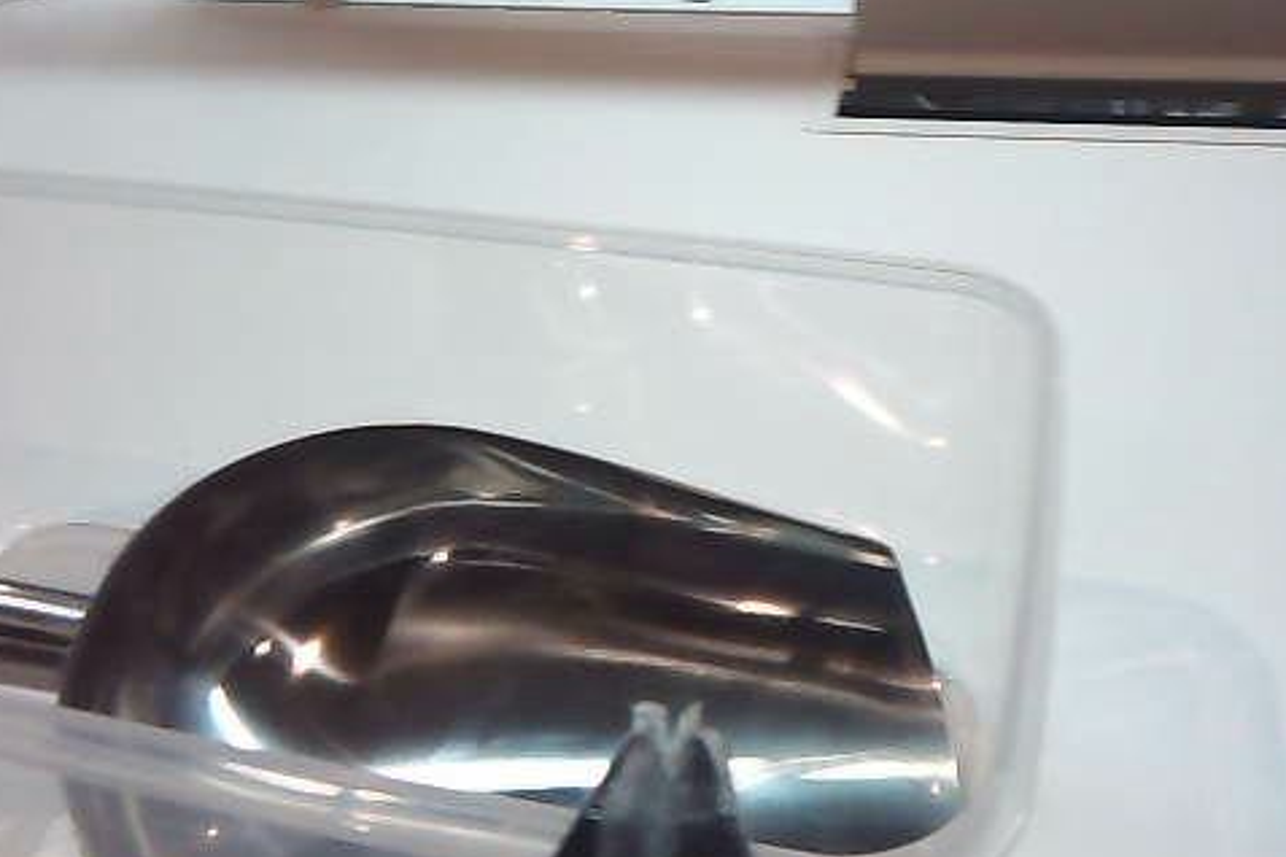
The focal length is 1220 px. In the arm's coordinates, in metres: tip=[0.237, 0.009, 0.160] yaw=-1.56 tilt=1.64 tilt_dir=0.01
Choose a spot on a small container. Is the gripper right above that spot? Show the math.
Small container: at (106, 338)
Going straight down, the gripper lands: below the image
Gap right in the image ≈ -0.172 m
Gap up in the image ≈ 0.203 m
Image right, in the arm's axes = (cos(yaw), sin(yaw)) = (cos(-1.56), sin(-1.56)) = (0.011, -1.000)
Image up, in the arm's axes = (-sin(yaw), cos(yaw)) = (1.000, 0.011)
Move = gap right × image right + gap up × image up = -0.172 × (0.011, -1.000) + 0.203 × (1.000, 0.011) = (0.201, 0.174) m
New position = tip + move = (0.237, 0.009) + (0.201, 0.174) = (0.438, 0.183) m
Distance to move = √(0.201² + 0.174²) = 0.266 m
Lined up (within 0.02 m)? 0.266 ≥ 0.02, so no
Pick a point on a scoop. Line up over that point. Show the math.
Scoop: at (448, 607)
Going straight down, the gripper lands: below the image
Gap right in the image ≈ -0.070 m
Gap up in the image ≈ 0.128 m
Image right, in the arm's axes = (cos(yaw), sin(yaw)) = (cos(-1.56), sin(-1.56)) = (0.011, -1.000)
Image up, in the arm's axes = (-sin(yaw), cos(yaw)) = (1.000, 0.011)
Move = gap right × image right + gap up × image up = -0.070 × (0.011, -1.000) + 0.128 × (1.000, 0.011) = (0.127, 0.071) m
New position = tip + move = (0.237, 0.009) + (0.127, 0.071) = (0.364, 0.080) m
Distance to move = √(0.127² + 0.071²) = 0.145 m
Lined up before the move (within 0.02 m)? 0.145 ≥ 0.02, so no
